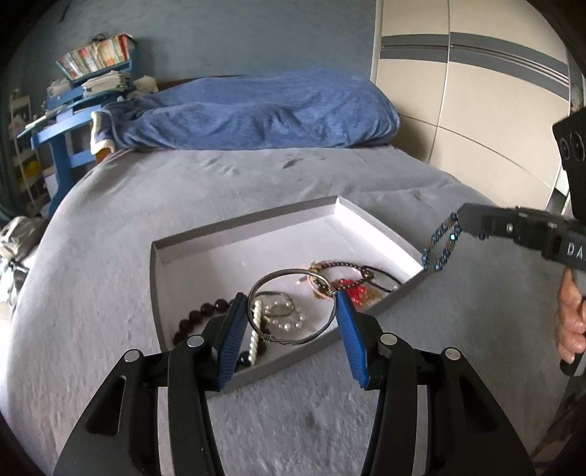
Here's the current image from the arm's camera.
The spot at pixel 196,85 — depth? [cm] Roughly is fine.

85 centimeters

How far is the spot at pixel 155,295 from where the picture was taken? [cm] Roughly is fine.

18 centimeters

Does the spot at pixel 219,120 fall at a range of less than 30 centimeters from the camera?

No

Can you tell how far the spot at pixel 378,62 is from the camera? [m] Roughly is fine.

1.43 meters

